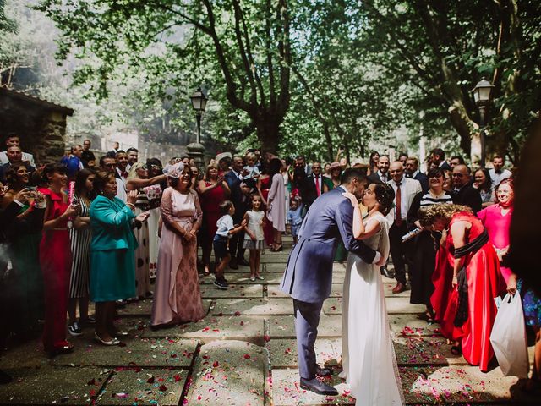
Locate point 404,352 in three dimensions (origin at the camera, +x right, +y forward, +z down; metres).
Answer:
(1.47, 3.92, 1.64)

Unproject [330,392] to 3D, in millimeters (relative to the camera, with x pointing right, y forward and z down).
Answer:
(518, 3107, 1641)

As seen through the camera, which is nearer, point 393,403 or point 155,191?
point 393,403

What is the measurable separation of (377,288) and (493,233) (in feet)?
6.76

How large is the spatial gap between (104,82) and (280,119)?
6684mm

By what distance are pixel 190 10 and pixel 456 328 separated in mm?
13565

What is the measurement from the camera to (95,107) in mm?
44406

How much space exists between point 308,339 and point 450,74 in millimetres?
11346

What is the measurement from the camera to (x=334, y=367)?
11.8ft

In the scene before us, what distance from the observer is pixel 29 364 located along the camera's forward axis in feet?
11.4

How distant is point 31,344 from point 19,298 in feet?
1.74

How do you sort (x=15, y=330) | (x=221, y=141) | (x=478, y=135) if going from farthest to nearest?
(x=221, y=141), (x=478, y=135), (x=15, y=330)

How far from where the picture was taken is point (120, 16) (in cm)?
1270

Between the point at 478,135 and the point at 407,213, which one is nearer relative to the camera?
the point at 407,213

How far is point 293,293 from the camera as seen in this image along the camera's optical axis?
3146mm

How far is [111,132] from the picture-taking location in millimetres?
44719

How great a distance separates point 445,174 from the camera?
5500 millimetres

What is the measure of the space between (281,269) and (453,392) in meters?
4.33

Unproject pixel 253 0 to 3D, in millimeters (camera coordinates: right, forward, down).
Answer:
(-631, 13023, -7372)

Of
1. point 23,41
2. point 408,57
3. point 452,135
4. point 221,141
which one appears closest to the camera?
point 408,57

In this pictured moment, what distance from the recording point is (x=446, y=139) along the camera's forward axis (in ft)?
69.9

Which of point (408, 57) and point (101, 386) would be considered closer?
point (101, 386)

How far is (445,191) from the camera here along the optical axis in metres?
5.31
